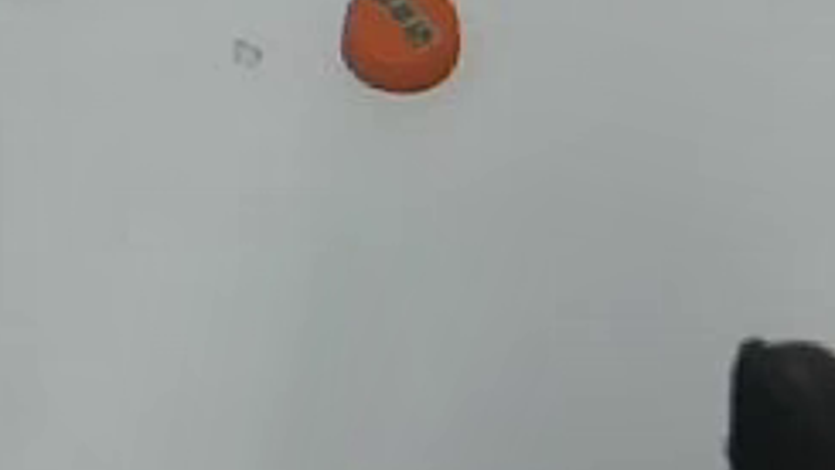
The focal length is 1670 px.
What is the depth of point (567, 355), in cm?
37.9
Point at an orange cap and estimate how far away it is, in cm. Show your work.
Location: (403, 18)
Endpoints: (345, 34), (458, 34)
Span in pixels = 458 - 345 = 113 px
Real span: about 2.8 cm
Distance from the camera = focal length * real span / span in pixels = 1670 * 2.8 / 113 = 41.4 cm
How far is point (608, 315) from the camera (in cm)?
38.5
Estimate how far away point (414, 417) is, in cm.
36.9
